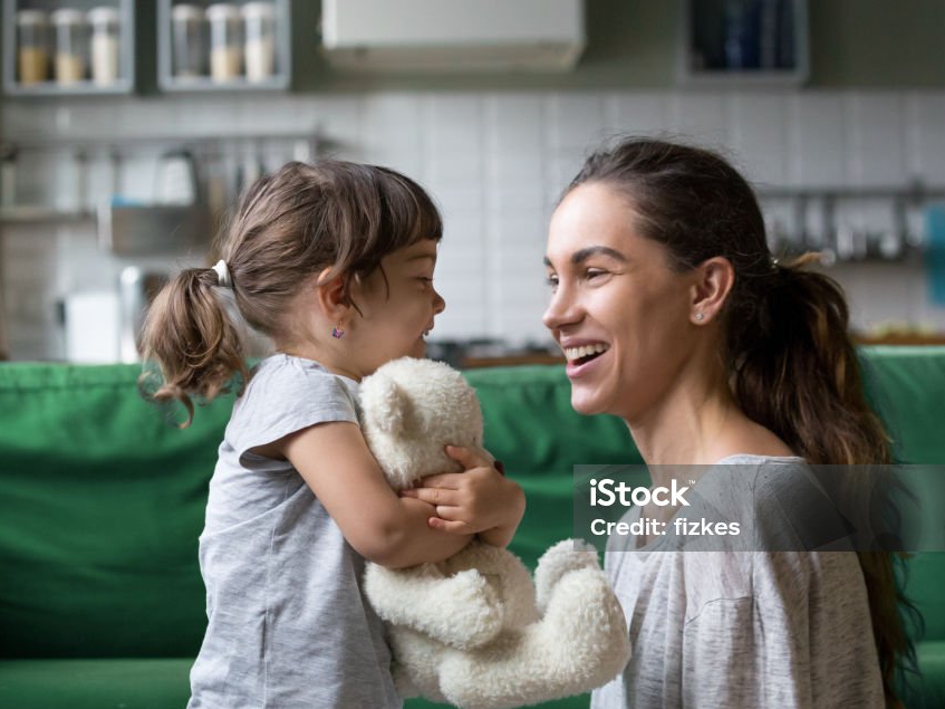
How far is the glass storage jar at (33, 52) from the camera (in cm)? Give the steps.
Edges: (33, 9), (33, 85)
Real size ≈ 30.6 cm
Size in the image = 85 - 9 = 76 px
Focal length ≈ 1150 px
Distance = focal length · real size / size in the image = 1150 · 30.6 / 76 = 463.0 cm
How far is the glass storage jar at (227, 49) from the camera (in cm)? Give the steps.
Edges: (224, 3), (227, 83)
Real size ≈ 31.9 cm
Size in the image = √((227 - 224)² + (83 - 3)²) = 80 px
Distance = focal length · real size / size in the image = 1150 · 31.9 / 80 = 458.6 cm
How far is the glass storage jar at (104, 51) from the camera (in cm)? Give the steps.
Edges: (104, 6), (105, 87)
Real size ≈ 32.1 cm
Size in the image = √((105 - 104)² + (87 - 6)²) = 81 px
Distance = focal length · real size / size in the image = 1150 · 32.1 / 81 = 455.7 cm
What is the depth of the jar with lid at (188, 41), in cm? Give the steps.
Edges: (187, 3), (190, 79)
Real size ≈ 30.0 cm
Size in the image = √((190 - 187)² + (79 - 3)²) = 76 px
Distance = focal length · real size / size in the image = 1150 · 30.0 / 76 = 453.9 cm
